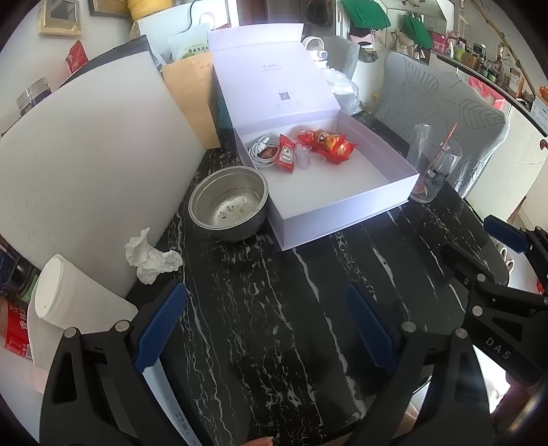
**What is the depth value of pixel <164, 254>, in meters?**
0.232 m

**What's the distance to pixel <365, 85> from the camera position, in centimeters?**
182.2 cm

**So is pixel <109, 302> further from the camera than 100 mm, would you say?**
yes

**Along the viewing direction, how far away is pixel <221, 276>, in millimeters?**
242 mm

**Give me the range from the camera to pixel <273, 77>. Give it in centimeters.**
35.7 cm

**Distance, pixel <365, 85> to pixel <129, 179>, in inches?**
99.2 in

